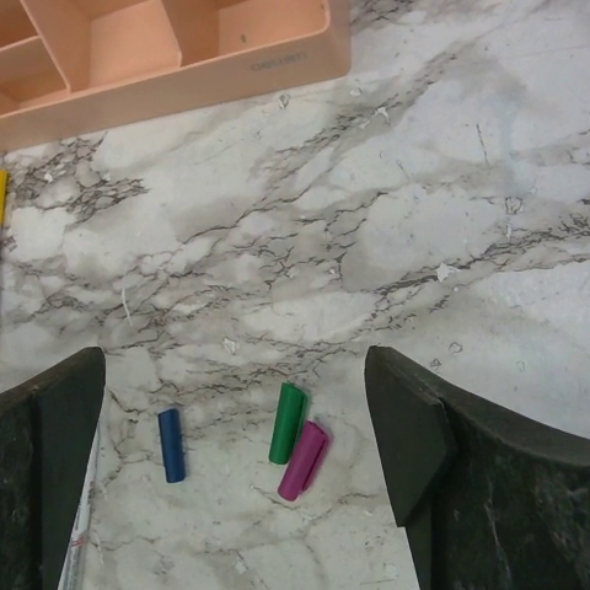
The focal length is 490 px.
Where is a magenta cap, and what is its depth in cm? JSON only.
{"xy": [307, 457], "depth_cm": 24.7}
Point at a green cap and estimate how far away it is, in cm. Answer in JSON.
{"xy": [294, 400], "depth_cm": 25.2}
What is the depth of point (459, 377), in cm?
22.9
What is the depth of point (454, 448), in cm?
8.5
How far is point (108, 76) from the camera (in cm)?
30.1
